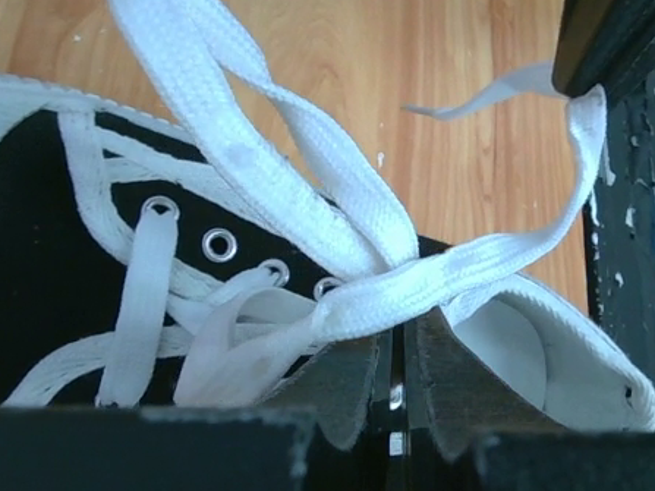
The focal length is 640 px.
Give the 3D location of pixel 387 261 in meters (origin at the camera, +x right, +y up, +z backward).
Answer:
(0.010, -0.003, -0.109)

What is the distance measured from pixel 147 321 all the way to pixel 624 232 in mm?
299

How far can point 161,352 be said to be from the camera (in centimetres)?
15.2

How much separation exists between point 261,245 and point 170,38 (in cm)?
8.6

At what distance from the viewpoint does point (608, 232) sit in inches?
13.60

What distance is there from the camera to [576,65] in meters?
0.14

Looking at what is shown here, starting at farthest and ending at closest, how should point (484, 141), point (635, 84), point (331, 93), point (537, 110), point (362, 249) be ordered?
point (537, 110), point (484, 141), point (331, 93), point (635, 84), point (362, 249)

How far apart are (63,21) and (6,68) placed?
0.03 m

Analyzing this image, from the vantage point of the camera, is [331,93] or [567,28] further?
[331,93]

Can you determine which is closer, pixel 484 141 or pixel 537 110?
pixel 484 141

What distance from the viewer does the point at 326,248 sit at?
0.341ft

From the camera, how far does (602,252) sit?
13.34 inches

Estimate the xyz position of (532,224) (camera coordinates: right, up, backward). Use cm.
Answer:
(10.3, 1.0, -31.0)

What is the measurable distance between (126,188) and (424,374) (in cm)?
9.7

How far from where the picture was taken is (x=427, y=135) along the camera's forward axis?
11.16 inches

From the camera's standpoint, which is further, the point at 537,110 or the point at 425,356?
the point at 537,110

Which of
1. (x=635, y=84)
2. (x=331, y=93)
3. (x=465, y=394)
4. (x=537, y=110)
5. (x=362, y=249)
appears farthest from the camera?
(x=537, y=110)

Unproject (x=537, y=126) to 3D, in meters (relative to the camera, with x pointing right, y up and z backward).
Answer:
(0.113, 0.064, -0.330)

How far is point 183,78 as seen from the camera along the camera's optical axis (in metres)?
0.09

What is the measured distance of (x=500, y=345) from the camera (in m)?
0.19

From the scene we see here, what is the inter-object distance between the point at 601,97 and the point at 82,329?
12.9 centimetres

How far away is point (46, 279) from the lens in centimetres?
14.8

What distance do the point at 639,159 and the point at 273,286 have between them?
1.014 ft
